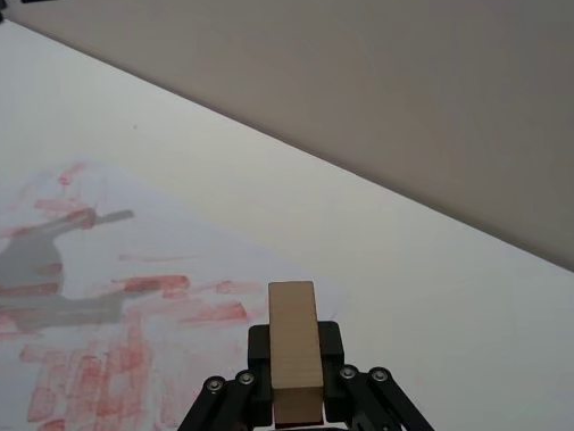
**Depth to pixel 154,345, please. Roughly is fine.**
11 inches from the camera.

**From pixel 82,210, how far is pixel 166,344? Roughly is fine.**
approx 6 inches

**Is pixel 491,115 out past 29 inches from the camera? (yes/no)**
no

